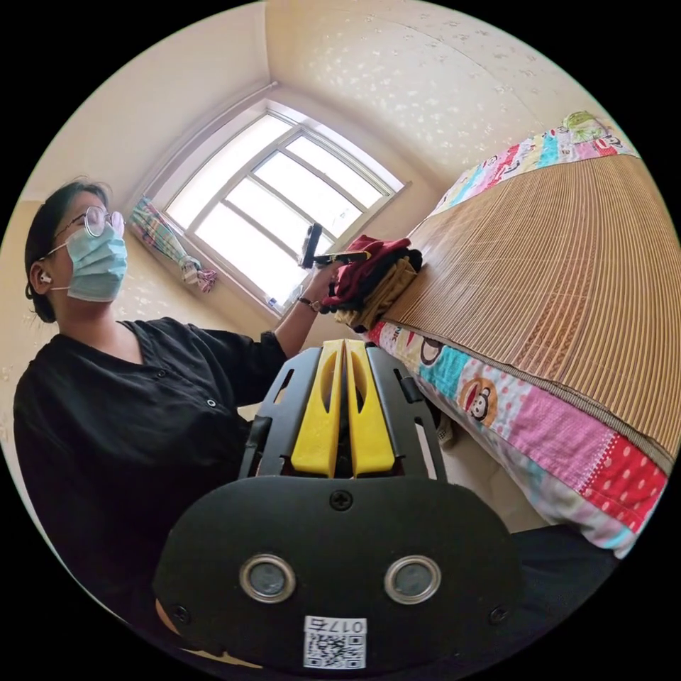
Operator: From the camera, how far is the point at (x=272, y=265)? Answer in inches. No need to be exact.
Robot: 74
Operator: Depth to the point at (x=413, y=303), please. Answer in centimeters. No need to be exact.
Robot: 56
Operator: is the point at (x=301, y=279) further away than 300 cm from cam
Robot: no
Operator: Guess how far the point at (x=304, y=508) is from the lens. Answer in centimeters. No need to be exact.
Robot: 4
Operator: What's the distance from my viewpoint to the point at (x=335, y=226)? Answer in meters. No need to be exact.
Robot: 1.83
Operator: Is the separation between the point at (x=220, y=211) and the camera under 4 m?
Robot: yes
